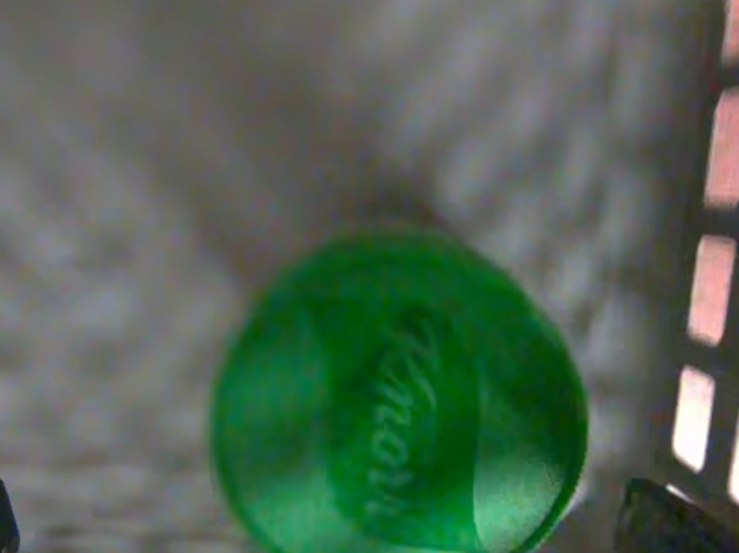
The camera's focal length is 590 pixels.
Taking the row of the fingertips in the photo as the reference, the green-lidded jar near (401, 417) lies above it.
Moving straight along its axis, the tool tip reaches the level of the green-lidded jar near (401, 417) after 1 cm.
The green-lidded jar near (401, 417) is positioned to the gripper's right.
